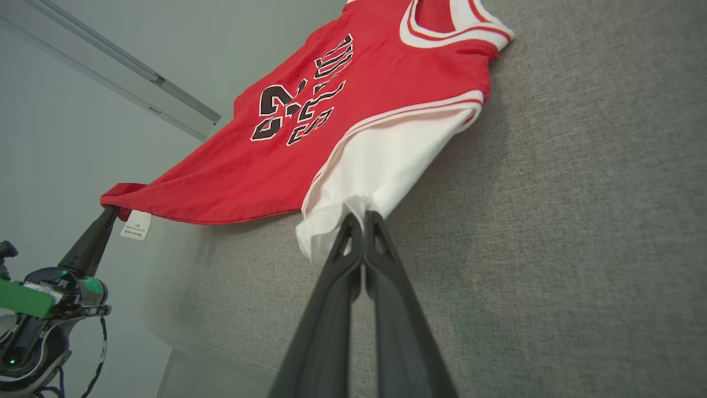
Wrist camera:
Query: Point to a red shirt.
Result: (x=354, y=104)
Query: I want to know how far the spot at (x=307, y=281) is from the spot at (x=402, y=74). (Unit: m)
Result: The estimated distance from the spot at (x=402, y=74) to the spot at (x=307, y=281) is 0.172 meters.
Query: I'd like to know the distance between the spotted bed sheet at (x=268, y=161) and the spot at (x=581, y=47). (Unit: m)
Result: I can't find the spotted bed sheet in this picture.
